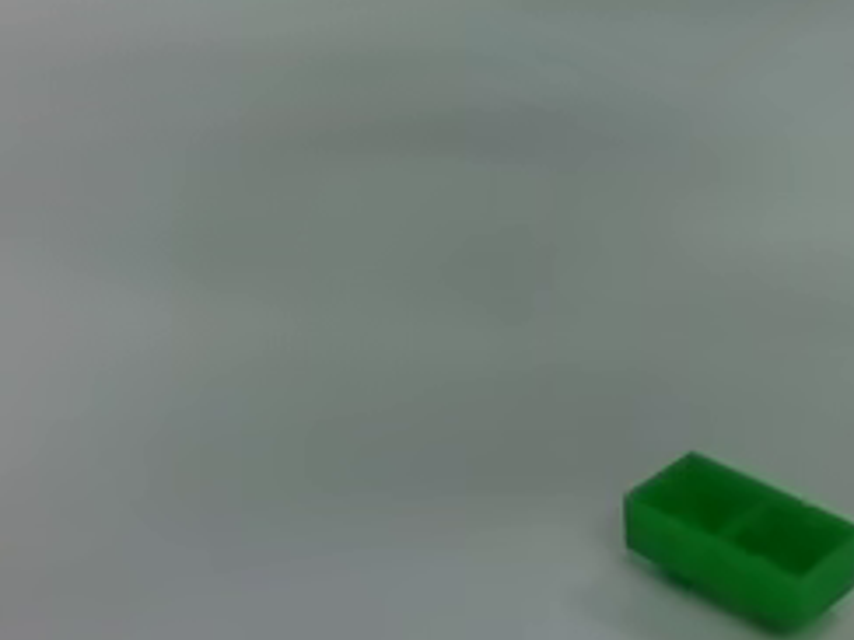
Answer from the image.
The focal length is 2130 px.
- the green block @ [726, 533] maximum length: 0.034 m
- the green block @ [726, 533] span across: 0.018 m
- the green block @ [726, 533] z-depth: 0.298 m
